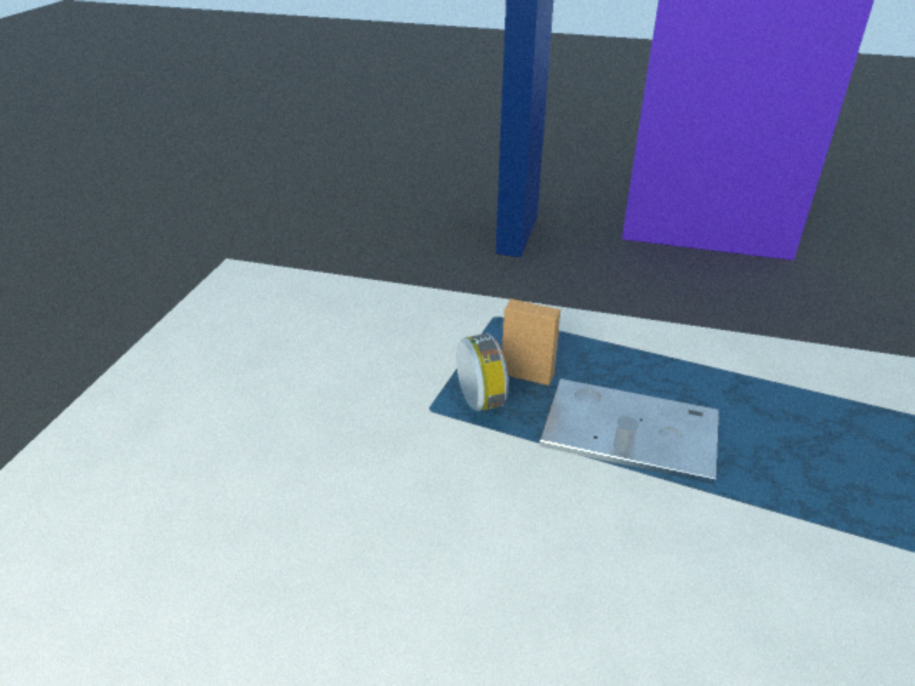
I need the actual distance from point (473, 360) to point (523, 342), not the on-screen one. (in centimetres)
9.1
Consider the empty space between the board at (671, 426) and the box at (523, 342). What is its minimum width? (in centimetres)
1.1
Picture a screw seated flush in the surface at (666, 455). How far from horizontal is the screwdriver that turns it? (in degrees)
90
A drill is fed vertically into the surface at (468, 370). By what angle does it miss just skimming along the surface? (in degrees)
1
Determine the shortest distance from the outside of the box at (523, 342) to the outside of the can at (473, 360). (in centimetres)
2.3
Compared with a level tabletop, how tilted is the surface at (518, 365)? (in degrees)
90
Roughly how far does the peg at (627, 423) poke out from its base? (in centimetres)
3.1
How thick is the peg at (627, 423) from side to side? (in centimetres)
2.2
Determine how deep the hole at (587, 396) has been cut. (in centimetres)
0.5
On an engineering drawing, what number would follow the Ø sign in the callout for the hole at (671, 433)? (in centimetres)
2.4
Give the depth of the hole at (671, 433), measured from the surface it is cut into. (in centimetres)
0.3
